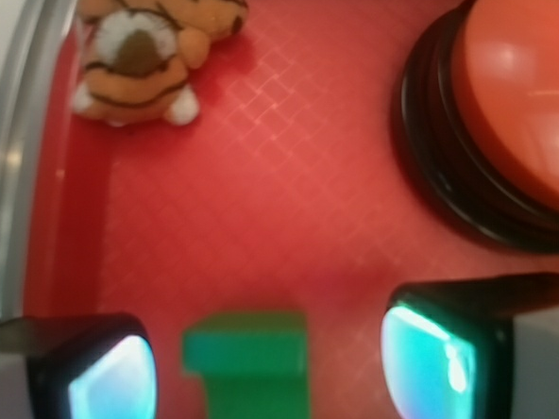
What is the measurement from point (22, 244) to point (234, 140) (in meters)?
0.082

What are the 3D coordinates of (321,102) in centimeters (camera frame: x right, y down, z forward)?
(1.5, -3.7, 10.9)

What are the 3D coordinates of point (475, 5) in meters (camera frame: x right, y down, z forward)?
(0.051, -0.053, 0.076)

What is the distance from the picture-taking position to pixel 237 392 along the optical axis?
78mm

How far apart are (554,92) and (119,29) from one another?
4.43 inches

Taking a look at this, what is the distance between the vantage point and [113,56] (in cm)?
8.4

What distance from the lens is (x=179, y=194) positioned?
105 mm

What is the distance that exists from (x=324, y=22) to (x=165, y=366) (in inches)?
5.19

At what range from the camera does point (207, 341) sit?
69 mm

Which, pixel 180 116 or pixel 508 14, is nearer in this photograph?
pixel 508 14

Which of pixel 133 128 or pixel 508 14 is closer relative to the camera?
pixel 508 14

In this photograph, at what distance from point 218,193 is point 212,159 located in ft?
0.041

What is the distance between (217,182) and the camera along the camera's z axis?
10.5cm

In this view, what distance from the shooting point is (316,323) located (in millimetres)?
96

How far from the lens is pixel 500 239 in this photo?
0.089 metres

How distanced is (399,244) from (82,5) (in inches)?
4.80

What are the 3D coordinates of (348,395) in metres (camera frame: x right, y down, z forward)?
(0.022, 0.057, 0.092)

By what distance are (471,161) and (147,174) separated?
100 mm

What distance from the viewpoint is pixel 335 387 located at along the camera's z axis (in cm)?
9.3

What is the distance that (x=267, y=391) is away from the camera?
0.077 m

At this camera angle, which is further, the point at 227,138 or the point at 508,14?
the point at 227,138
